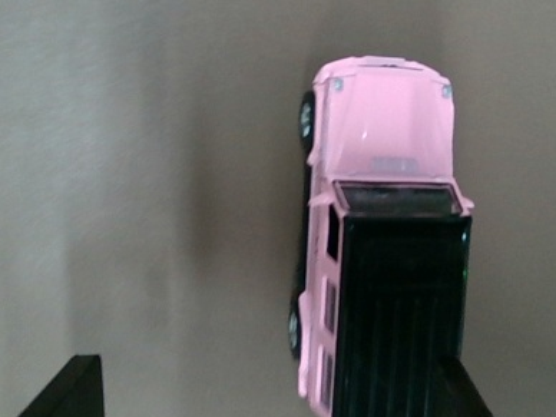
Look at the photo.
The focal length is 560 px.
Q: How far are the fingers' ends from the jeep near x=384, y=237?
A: Roughly 52 mm.
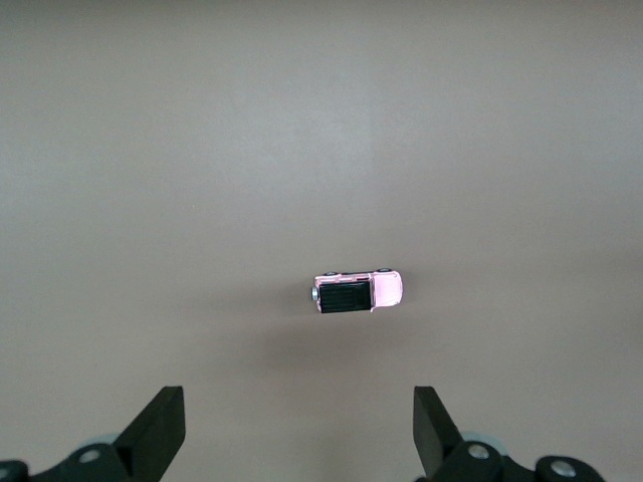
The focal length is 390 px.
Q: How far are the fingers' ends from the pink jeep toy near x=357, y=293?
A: Roughly 382 mm.
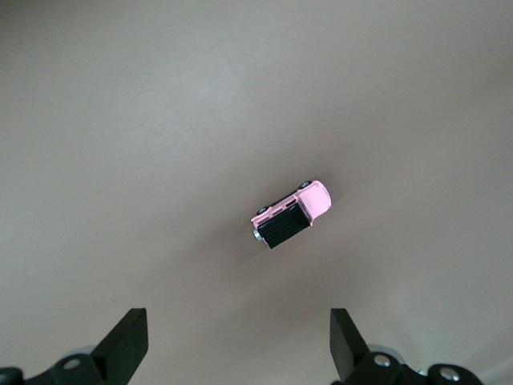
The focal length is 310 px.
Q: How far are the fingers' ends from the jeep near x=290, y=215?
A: Roughly 302 mm.
